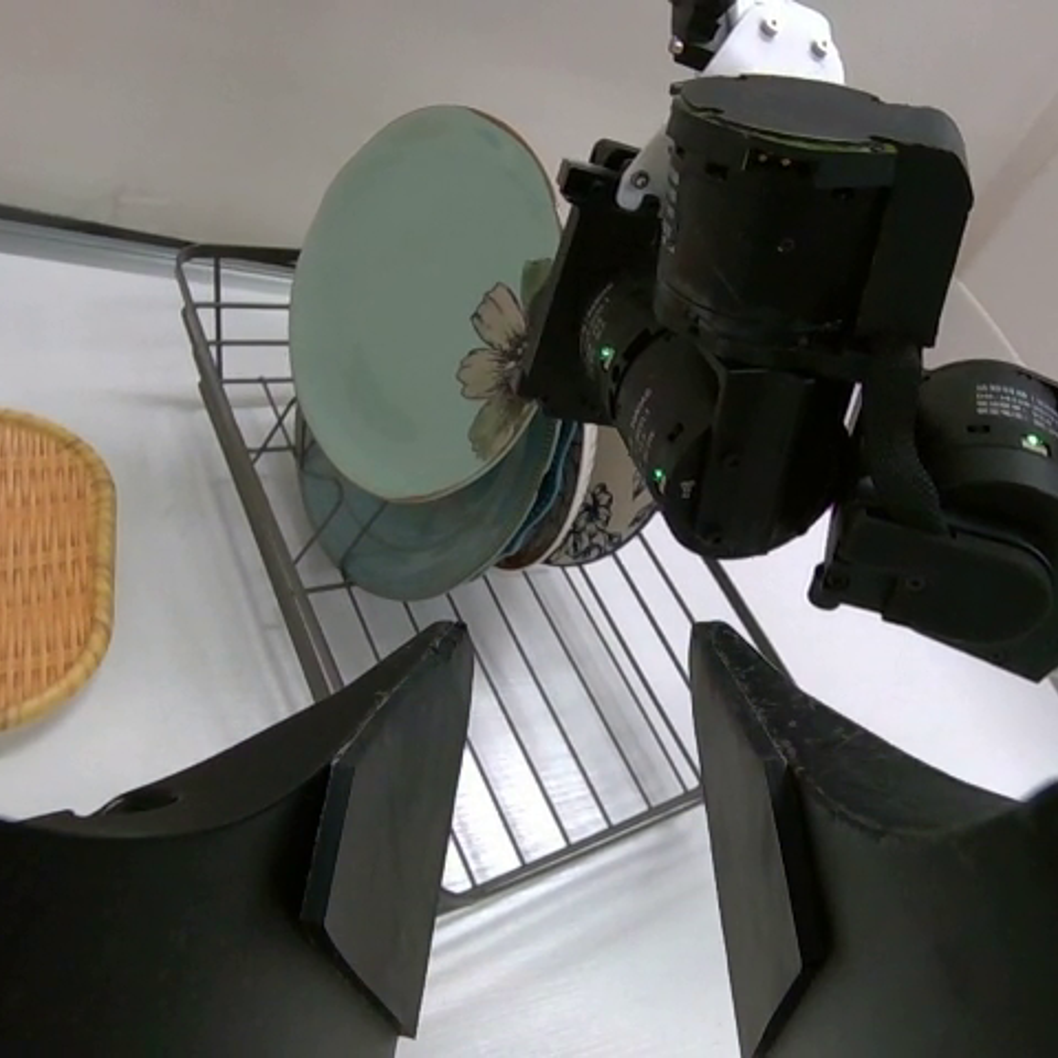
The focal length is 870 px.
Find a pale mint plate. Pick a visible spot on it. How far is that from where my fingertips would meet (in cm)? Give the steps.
Where the fingertips would meet: pixel (575, 636), depth ~ 14.9 cm
Pale mint plate: pixel (430, 225), depth ~ 43.9 cm
Forward = object depth - fingertip depth = 43.9 - 14.9 = 29.0 cm
Right of the fingertips ~ -8.6 cm
Down from the fingertips ~ -17.8 cm
Distance = sqrt(forward**2 + right**2 + down**2) = sqrt(29.0**2 + (-8.6)**2 + (-17.8)**2) = 35.1 cm
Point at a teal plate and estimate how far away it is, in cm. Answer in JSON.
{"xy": [406, 552], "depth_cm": 48.5}
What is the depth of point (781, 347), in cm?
20.8
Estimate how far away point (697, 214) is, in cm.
19.7
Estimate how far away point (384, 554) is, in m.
0.494
